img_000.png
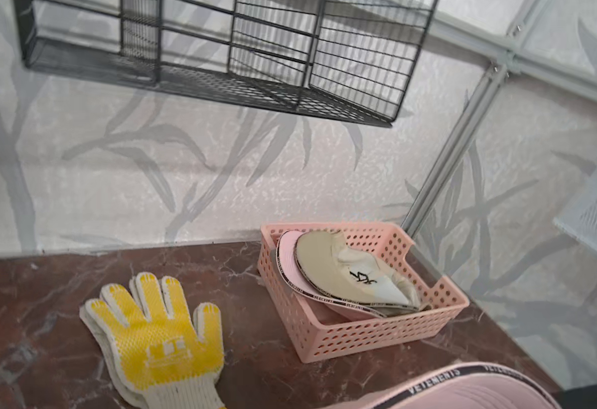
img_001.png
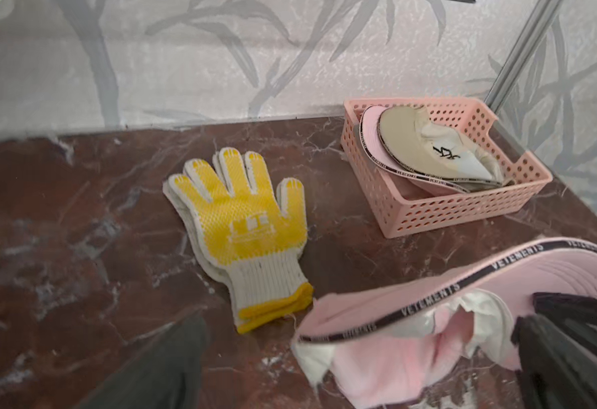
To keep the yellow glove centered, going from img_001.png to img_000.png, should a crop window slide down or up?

down

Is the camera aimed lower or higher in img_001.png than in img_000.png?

lower

